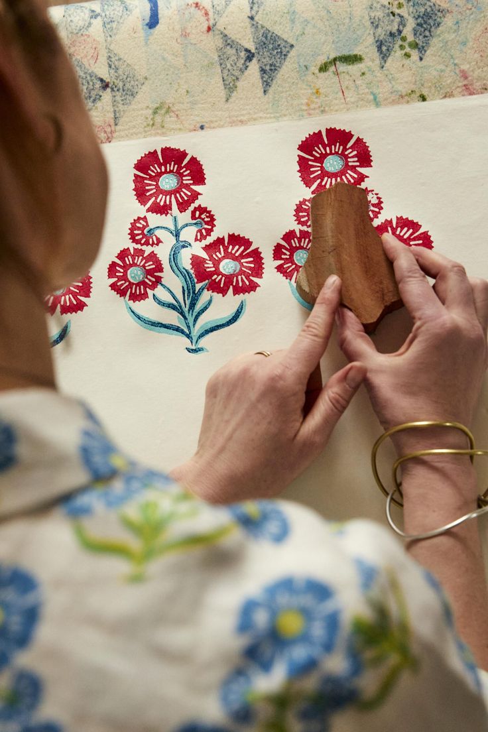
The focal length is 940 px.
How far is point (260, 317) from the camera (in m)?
0.649
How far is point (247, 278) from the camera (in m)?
0.656
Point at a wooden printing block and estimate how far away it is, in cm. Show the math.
Location: (349, 256)
Endpoints: (327, 190), (374, 329)
Size in pixels = √((374 - 327)² + (329 - 190)²) = 147 px
Real size ≈ 9.8 cm
Distance = focal length · real size / size in pixels = 940 · 9.8 / 147 = 62.7 cm
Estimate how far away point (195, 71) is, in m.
0.717
